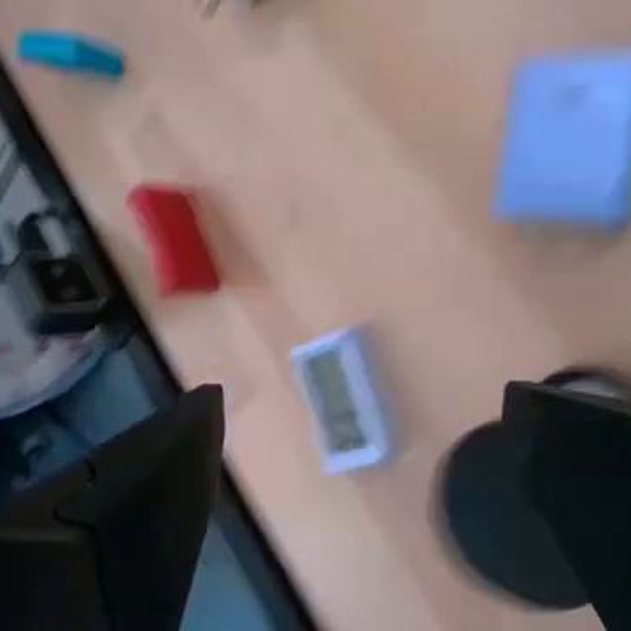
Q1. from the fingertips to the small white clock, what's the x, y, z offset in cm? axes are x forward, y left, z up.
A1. [15.9, 0.1, -2.4]

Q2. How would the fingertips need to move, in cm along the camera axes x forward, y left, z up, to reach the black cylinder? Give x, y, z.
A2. [3.0, -3.8, -3.1]

